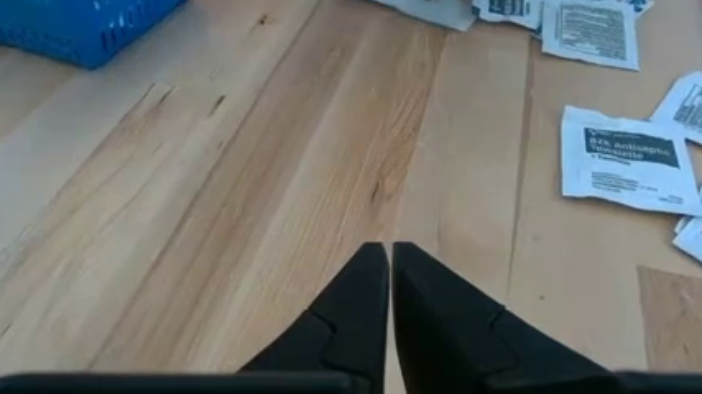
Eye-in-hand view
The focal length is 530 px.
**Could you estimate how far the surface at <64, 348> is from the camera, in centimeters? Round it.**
17cm

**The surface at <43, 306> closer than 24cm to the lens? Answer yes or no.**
yes

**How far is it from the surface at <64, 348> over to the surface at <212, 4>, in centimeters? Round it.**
22cm

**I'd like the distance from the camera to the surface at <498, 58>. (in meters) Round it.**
0.28m

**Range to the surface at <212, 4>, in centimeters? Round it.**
32cm

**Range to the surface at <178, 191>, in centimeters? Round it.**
22cm

